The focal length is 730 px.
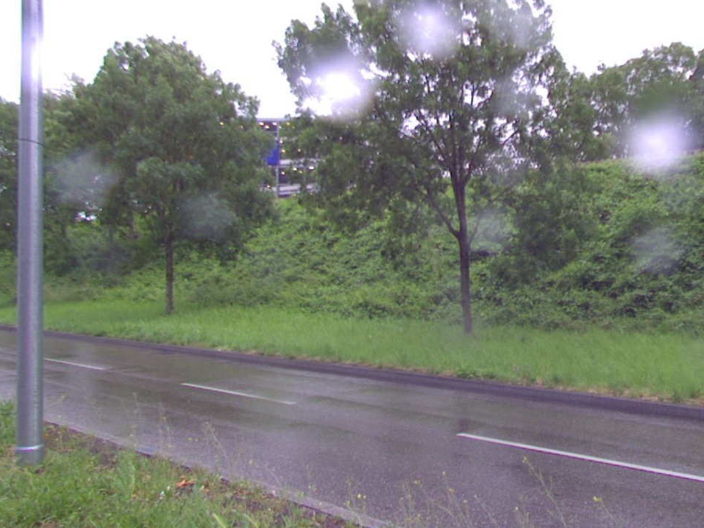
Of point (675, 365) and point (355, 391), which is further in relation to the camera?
point (355, 391)

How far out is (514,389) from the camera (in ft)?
36.2

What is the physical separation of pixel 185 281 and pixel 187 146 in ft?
33.2

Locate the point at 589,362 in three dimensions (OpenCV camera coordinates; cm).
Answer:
(386, 158, 1155)

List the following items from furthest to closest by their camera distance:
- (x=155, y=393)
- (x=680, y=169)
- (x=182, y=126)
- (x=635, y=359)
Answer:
(x=182, y=126) > (x=680, y=169) > (x=635, y=359) > (x=155, y=393)

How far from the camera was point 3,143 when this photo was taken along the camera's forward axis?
38308 millimetres

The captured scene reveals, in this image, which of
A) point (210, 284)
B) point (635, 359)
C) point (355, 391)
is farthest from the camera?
point (210, 284)

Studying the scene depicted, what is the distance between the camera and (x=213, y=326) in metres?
23.6

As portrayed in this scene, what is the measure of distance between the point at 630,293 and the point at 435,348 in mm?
7669

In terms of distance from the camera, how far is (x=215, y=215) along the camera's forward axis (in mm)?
25187

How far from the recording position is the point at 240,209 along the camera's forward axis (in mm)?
26311

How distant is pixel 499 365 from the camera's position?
12140 mm

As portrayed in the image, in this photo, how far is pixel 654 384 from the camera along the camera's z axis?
10039 millimetres

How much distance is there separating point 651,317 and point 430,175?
6.77 meters

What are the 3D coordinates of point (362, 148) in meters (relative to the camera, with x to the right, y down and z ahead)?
(0.24, -2.37, 15.69)

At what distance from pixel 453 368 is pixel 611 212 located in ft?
42.4

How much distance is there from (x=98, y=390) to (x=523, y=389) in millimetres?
6300

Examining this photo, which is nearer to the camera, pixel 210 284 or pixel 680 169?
pixel 680 169

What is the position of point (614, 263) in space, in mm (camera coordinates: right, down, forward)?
(7738, -18, 20843)

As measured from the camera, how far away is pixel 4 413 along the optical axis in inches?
316

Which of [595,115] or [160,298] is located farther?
[160,298]

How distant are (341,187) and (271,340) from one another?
13.7ft

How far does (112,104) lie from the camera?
85.3 feet
